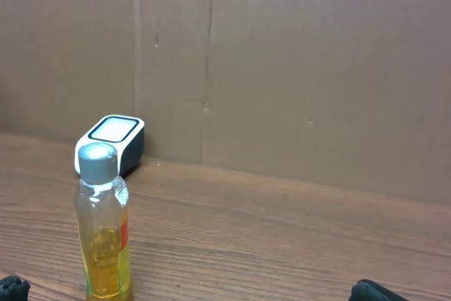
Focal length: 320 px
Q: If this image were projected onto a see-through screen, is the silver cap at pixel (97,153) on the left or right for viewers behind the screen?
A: right
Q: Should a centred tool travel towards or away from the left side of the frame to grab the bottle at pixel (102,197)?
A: towards
